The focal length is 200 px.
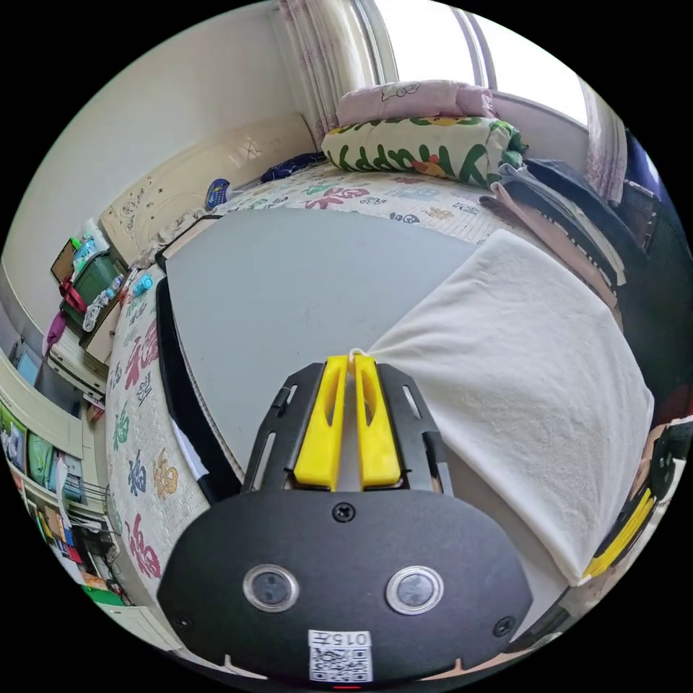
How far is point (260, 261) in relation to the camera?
427 mm

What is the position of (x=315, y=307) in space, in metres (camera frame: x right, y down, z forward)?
(-0.050, -0.068, 0.298)

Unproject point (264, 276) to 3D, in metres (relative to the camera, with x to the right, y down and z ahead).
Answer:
(-0.175, -0.159, 0.383)

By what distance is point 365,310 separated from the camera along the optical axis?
0.906 feet

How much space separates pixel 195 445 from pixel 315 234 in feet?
1.611

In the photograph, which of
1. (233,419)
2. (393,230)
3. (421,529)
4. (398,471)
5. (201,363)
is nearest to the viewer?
(421,529)

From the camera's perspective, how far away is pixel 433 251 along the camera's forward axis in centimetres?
32.3

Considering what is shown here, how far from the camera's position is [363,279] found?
31.4 centimetres

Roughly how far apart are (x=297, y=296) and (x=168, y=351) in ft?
1.065

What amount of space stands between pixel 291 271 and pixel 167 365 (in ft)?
1.062

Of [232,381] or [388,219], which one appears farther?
[388,219]

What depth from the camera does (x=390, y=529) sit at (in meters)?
0.041

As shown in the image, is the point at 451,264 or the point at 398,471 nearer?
the point at 398,471

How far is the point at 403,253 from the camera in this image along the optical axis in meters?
0.333

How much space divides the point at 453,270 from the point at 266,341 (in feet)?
1.026

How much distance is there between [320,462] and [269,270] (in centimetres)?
42.2

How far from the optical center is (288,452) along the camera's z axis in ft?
0.221

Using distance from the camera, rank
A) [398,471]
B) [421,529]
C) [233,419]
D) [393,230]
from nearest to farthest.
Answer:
1. [421,529]
2. [398,471]
3. [233,419]
4. [393,230]

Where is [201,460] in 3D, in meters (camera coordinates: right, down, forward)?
(-0.197, 0.144, 0.206)

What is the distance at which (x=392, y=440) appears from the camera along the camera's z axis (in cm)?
7.3

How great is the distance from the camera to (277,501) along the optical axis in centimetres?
4.7

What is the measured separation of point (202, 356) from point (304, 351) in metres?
0.202
